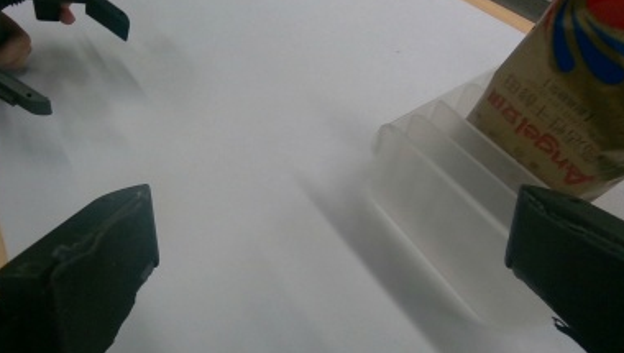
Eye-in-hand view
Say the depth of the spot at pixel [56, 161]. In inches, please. The camera is 11.0 in from the spot at pixel [56, 161].
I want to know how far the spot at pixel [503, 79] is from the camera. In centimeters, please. 19.0 cm from the camera.
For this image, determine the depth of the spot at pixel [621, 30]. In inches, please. Maybe 5.5 in.
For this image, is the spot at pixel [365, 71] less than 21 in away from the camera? yep
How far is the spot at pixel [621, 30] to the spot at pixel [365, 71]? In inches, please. It's about 8.8 in.
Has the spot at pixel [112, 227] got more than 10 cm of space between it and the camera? nope
